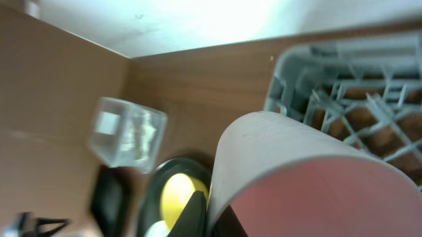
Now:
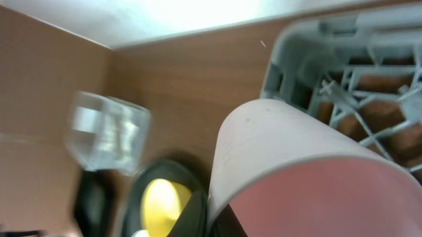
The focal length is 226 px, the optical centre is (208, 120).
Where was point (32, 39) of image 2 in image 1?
[63, 49]
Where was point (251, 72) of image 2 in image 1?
[259, 82]
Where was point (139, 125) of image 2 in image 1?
[157, 128]
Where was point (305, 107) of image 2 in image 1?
[303, 112]
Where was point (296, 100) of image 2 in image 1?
[295, 106]
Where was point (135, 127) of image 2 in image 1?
[153, 130]
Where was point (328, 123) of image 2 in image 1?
[320, 125]
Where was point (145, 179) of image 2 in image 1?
[161, 176]
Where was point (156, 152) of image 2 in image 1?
[173, 151]
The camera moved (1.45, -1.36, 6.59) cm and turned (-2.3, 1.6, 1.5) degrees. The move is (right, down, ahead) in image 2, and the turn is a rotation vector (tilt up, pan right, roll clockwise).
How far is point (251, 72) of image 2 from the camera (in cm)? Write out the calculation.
In image 1: (259, 82)
Lens distortion: small
Without the rotation = (259, 82) rotated by (2.3, -1.6, -1.5) degrees = (252, 72)
Disparity in x = 252 - 251 = 1 px, too small to triangulate
Depth: about 37.7 cm
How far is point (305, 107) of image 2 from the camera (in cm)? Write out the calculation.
In image 1: (303, 112)
Lens distortion: small
Without the rotation = (303, 112) rotated by (2.3, -1.6, -1.5) degrees = (296, 101)
Disparity in x = 296 - 305 = -9 px, too small to triangulate
Depth: about 28.2 cm
